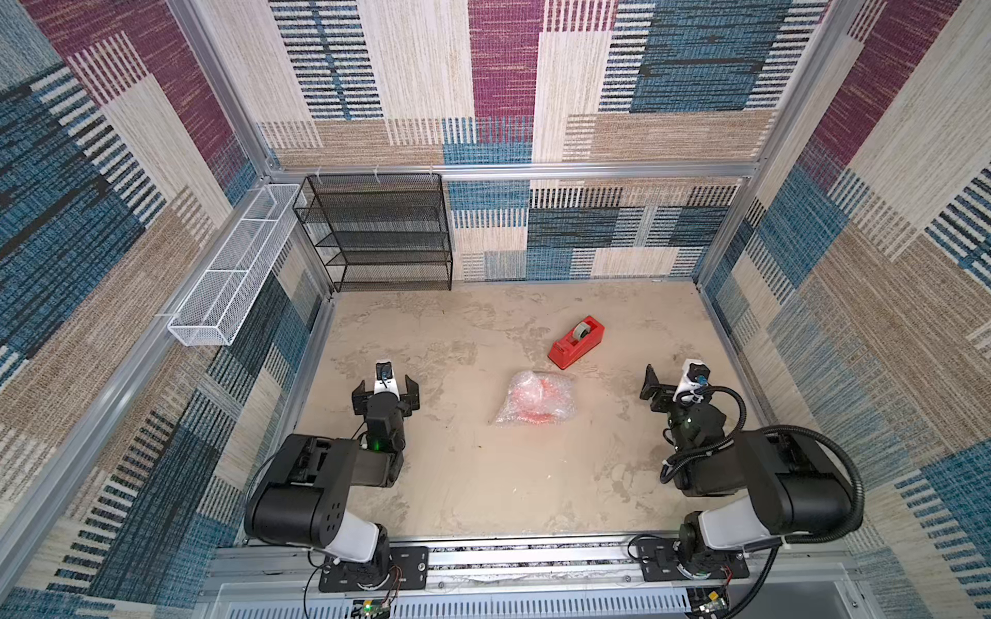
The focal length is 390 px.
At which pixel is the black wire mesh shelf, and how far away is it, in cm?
(376, 232), 111.8 cm
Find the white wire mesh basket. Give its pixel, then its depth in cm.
(217, 307), 72.1 cm
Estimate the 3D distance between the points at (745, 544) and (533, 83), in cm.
90.9
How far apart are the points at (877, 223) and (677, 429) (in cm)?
49.5
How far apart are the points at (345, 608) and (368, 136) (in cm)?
96.7
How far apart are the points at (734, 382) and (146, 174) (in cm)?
130.4
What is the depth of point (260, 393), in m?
0.92
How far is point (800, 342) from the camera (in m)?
0.87
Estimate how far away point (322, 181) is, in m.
0.94
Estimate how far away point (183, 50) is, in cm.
71.8
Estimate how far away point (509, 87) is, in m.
0.82
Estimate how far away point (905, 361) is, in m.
0.64
